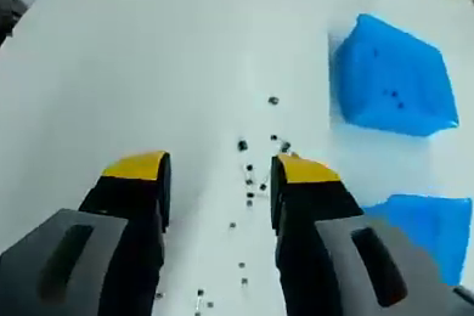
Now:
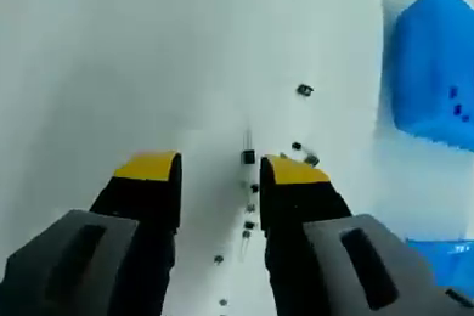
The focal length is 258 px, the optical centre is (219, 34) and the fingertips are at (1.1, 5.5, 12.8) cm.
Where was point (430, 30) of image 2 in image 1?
[364, 53]
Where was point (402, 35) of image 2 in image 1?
[344, 56]
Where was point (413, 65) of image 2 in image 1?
[353, 78]
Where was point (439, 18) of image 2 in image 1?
[370, 43]
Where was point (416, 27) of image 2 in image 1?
[353, 50]
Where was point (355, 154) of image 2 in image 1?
[318, 142]
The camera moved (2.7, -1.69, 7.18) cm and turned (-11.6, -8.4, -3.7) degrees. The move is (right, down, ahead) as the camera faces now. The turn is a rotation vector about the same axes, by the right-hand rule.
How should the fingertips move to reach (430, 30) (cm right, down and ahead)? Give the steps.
Match in image 1: (364, 53)
Lens distortion: too large to triangulate
Estimated depth ≈ 14.0 cm
Right of the camera ≈ 15.3 cm
Down from the camera ≈ -0.2 cm
From the fingertips = (right, down, depth) - fingertips = (15.3, -0.2, 14.0) - (1.1, 5.5, 12.8) = (14.2, -5.7, 1.2) cm
Between the fingers? no
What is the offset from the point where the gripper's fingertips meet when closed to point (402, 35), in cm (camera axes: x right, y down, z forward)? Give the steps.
Match in image 1: (344, 56)
Lens distortion: too large to triangulate
Estimated depth ≈ 17.5 cm
Right of the camera ≈ 15.3 cm
Down from the camera ≈ 0.1 cm
From the fingertips = (right, down, depth) - fingertips = (15.3, 0.1, 17.5) - (1.1, 5.5, 12.8) = (14.2, -5.4, 4.7) cm
Between the fingers? no
